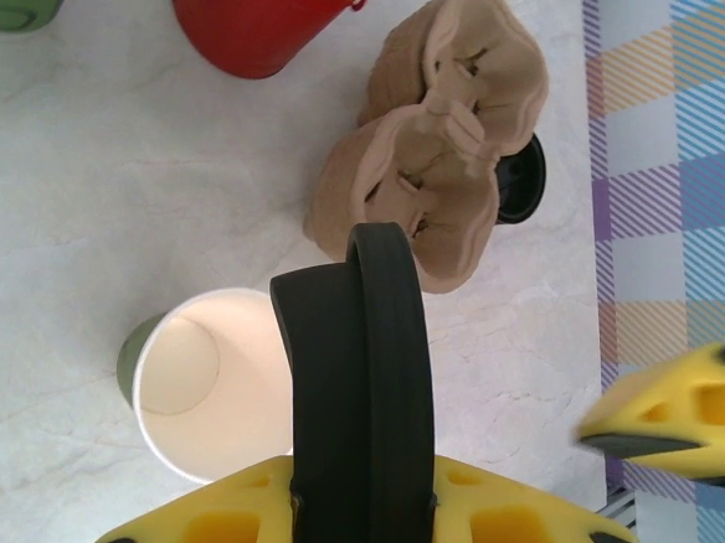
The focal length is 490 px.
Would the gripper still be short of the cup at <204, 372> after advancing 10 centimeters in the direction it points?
yes
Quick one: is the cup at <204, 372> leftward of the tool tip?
yes
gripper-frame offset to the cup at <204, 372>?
10.0 centimeters left, 11.1 centimeters down, 19.9 centimeters forward
